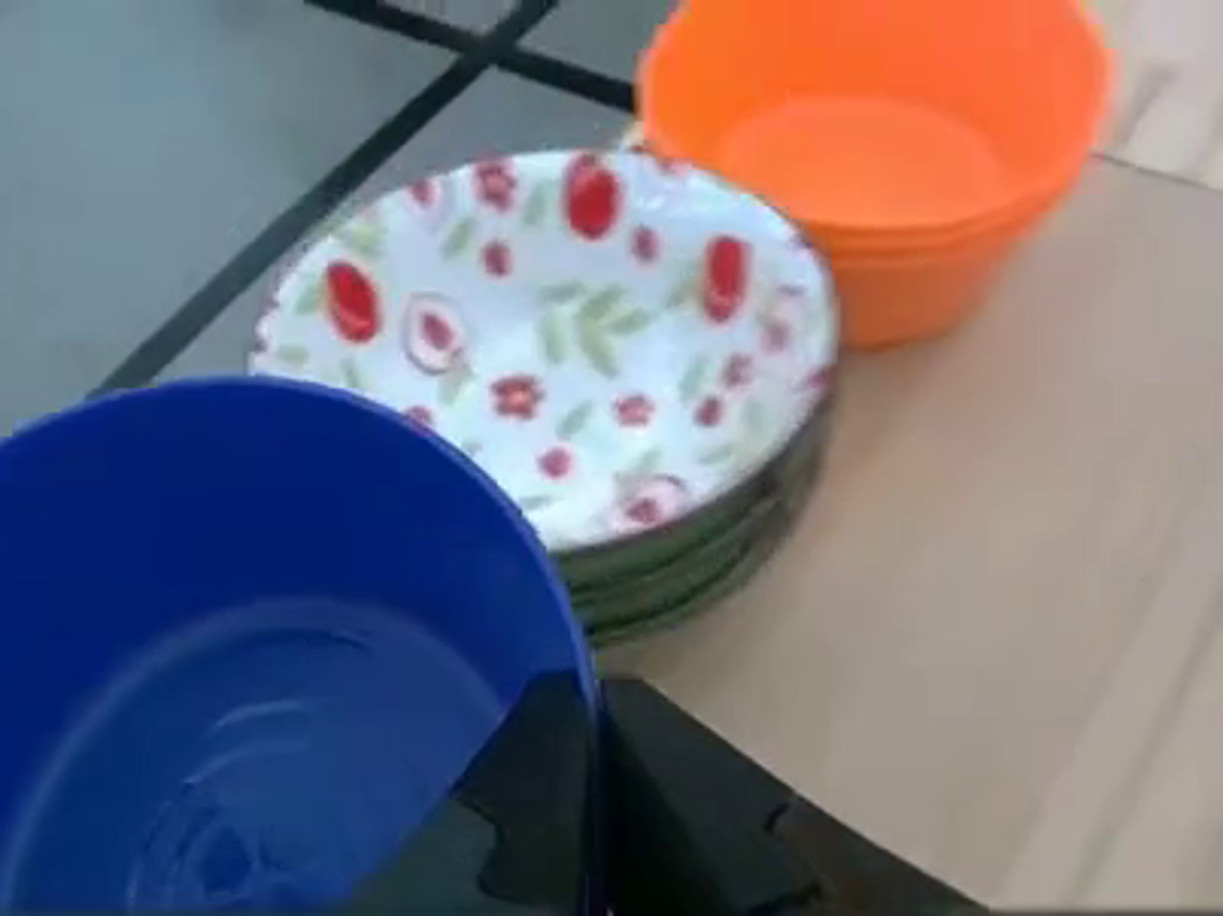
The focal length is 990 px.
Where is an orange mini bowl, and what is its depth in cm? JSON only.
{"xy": [899, 116], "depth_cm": 28.4}
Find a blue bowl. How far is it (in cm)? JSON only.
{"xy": [128, 693], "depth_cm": 15.1}
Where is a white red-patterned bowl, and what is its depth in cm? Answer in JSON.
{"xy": [569, 301], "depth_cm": 22.8}
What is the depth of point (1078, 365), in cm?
27.0
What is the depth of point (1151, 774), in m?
0.258
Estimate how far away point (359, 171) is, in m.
1.810
